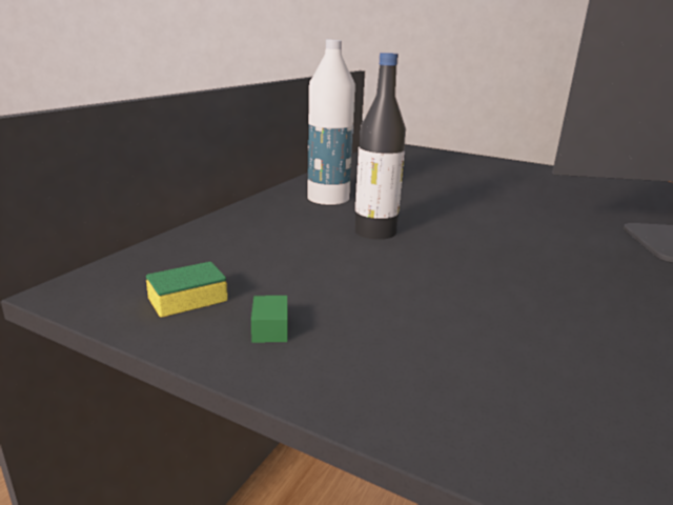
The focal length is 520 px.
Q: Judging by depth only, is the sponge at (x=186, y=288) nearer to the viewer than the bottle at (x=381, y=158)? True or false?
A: true
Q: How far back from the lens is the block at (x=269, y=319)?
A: around 59.1cm
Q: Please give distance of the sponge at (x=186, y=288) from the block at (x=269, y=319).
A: around 12.6cm
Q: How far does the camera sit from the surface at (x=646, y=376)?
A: around 57.1cm
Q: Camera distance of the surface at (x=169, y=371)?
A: around 54.5cm
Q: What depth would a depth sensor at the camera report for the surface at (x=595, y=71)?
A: around 82.1cm
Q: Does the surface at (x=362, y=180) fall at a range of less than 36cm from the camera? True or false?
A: false
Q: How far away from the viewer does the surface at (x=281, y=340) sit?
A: around 60.2cm
